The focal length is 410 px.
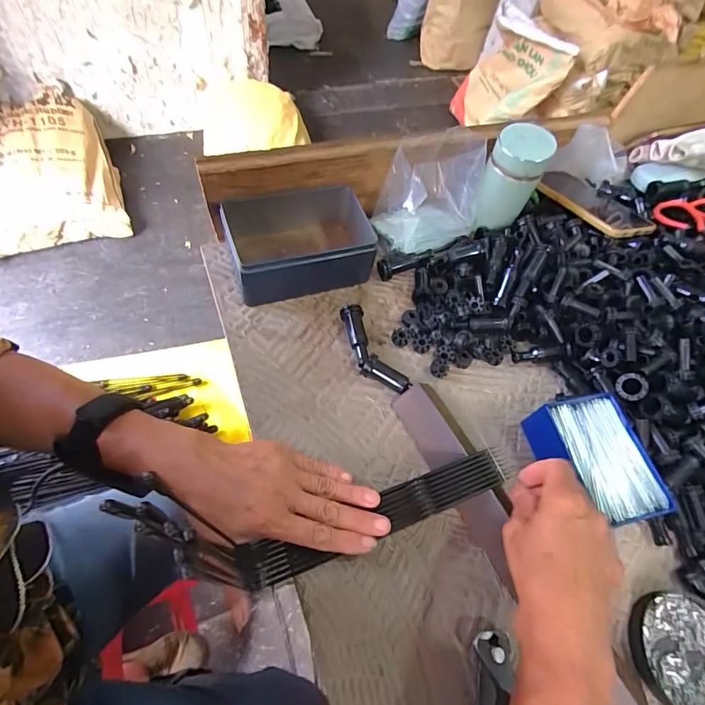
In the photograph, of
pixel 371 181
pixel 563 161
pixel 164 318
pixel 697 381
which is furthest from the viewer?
pixel 164 318

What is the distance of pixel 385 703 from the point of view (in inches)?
11.28

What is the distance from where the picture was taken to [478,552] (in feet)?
1.13

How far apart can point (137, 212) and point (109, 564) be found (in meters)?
1.33

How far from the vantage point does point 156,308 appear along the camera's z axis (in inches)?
51.17

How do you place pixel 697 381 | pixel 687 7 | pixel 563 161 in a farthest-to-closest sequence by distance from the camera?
pixel 687 7, pixel 563 161, pixel 697 381

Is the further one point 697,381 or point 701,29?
point 701,29

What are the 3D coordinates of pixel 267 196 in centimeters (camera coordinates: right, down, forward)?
(-9.1, -16.6, 43.6)

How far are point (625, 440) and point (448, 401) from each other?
16.0cm

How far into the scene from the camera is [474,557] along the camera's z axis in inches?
13.47

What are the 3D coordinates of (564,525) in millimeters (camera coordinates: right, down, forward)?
(134, 109, 259)

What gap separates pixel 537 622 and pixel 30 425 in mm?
373

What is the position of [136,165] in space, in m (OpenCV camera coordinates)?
(-0.810, -0.701, 1.536)

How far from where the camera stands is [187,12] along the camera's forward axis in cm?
134.0

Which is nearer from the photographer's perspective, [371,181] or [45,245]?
[371,181]

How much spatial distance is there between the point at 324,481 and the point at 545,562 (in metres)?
0.17

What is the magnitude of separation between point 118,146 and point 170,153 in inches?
7.15

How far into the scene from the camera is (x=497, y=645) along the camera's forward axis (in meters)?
0.30

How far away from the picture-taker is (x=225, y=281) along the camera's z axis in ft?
1.46

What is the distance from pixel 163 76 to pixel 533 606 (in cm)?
184.7

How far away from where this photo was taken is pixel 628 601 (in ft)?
1.13

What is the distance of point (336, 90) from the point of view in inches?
76.68

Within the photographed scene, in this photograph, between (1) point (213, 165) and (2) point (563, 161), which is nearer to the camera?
(1) point (213, 165)
